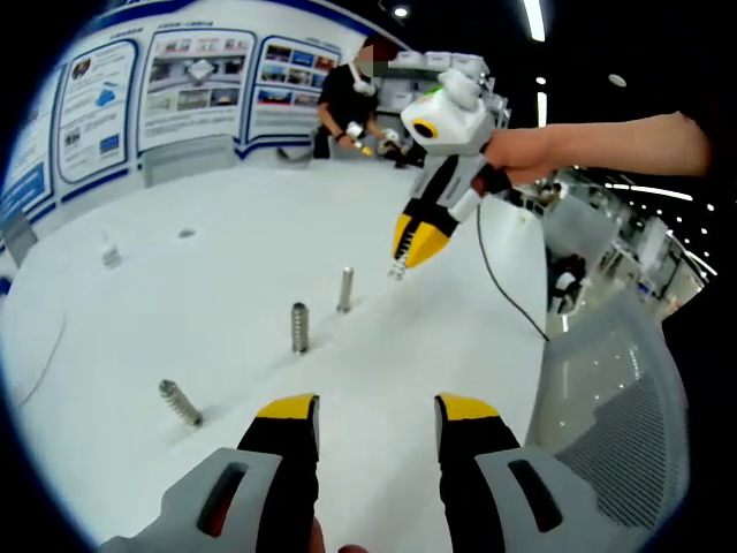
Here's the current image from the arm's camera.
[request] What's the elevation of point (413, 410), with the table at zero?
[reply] 0 cm
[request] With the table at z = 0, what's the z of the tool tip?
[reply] 9 cm
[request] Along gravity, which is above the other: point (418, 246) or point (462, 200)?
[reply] Point (462, 200)
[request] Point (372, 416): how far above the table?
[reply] 0 cm
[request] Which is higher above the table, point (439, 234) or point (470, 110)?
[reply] Point (470, 110)
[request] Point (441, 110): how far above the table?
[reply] 23 cm
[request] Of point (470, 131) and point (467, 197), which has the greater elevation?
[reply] Point (470, 131)
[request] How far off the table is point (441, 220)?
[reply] 13 cm
